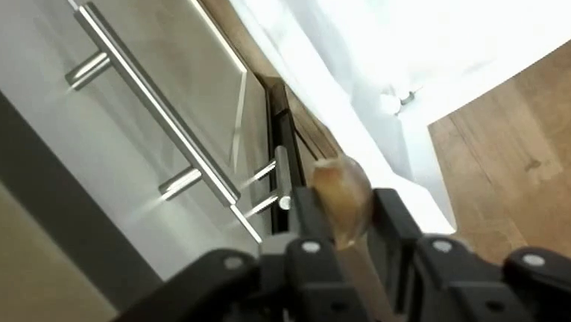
### Depth check: is pixel (472, 81) in front of pixel (212, 68) from the camera's point of view? True or false?
true

### does pixel (455, 79) sit closer to the lens than pixel (87, 115) does
True or false?
false

### Which one is closer up, pixel (89, 208) or pixel (115, 26)? Reply in plain English.
Checking pixel (89, 208) against pixel (115, 26), the one with less depth is pixel (89, 208).

